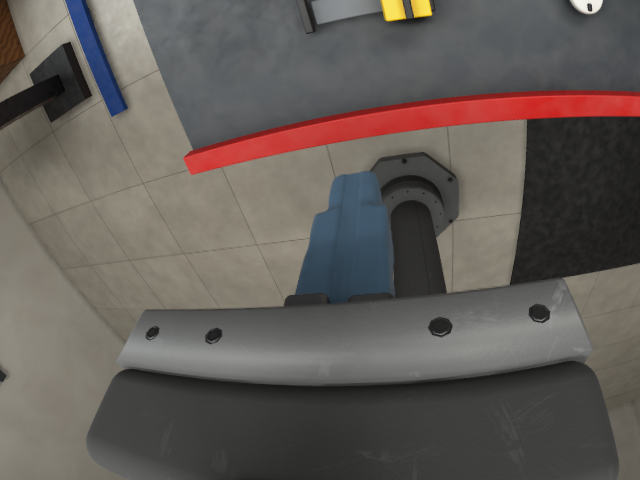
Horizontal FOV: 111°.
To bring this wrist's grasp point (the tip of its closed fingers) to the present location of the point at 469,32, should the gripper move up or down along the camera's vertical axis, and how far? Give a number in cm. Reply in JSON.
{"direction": "up", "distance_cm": 21.7}

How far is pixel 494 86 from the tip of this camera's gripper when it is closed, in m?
0.317

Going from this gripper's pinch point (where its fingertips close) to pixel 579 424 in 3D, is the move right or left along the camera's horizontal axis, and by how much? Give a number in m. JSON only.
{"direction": "right", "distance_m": 0.023}

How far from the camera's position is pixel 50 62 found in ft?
3.560

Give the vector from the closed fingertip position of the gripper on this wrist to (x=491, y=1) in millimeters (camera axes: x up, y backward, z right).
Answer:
(249, -120, 177)

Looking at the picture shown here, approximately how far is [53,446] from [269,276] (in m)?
2.456

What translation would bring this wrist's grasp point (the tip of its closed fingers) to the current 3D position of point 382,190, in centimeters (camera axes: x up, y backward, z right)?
(18.2, -119.0, 24.1)

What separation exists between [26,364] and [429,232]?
294.0 cm

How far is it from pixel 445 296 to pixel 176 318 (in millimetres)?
67

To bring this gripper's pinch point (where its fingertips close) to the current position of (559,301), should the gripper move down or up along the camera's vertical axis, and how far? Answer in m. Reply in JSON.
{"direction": "down", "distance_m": 0.035}

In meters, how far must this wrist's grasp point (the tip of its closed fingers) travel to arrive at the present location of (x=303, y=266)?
0.061

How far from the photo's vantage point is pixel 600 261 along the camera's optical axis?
145.2 centimetres

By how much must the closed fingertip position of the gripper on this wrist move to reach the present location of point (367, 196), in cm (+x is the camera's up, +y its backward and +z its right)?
(-0.6, 2.5, 0.1)

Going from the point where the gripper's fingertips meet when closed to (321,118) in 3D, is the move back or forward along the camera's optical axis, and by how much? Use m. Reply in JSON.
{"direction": "forward", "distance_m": 0.244}

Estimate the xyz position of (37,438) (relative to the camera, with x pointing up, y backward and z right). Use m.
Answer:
(-1.593, -1.615, -2.267)

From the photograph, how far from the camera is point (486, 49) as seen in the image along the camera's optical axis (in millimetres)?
311

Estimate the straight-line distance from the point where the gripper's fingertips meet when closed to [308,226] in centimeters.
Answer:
146.1

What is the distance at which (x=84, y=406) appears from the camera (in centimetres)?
218.6

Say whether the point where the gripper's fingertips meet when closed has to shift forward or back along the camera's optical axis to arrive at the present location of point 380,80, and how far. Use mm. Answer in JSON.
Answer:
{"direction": "forward", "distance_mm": 208}

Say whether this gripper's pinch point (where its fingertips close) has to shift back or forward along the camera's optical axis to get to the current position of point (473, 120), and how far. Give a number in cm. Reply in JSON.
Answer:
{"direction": "forward", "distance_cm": 19.6}
